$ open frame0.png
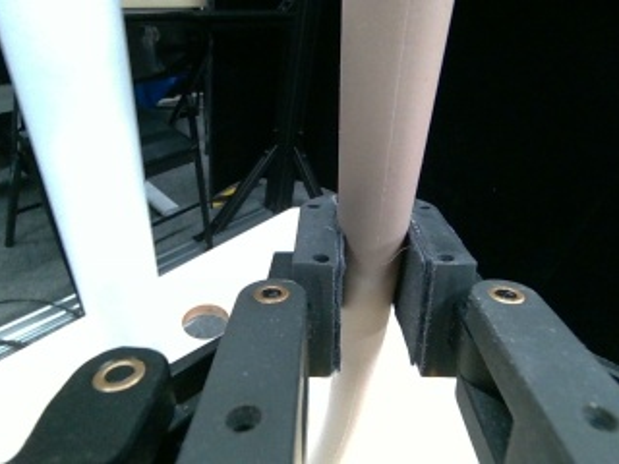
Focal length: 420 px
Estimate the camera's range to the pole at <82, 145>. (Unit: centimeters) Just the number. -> 8.6
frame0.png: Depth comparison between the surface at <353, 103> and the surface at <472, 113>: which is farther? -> surface at <472, 113>
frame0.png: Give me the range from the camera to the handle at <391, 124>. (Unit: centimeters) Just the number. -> 7.3
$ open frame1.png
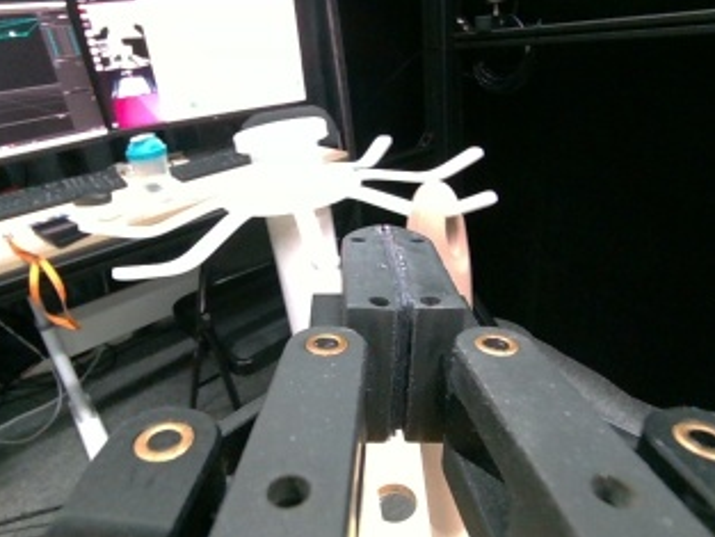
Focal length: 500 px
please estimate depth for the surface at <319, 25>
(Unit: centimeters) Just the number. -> 158.9
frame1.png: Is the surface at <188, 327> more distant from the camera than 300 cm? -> nope
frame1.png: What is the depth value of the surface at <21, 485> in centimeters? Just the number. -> 140.1
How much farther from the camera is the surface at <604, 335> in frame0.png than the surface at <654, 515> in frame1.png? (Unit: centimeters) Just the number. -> 104.2
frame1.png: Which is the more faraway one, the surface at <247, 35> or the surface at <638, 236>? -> surface at <247, 35>
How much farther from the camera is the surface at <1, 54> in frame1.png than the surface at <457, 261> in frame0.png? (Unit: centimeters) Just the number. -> 112.9
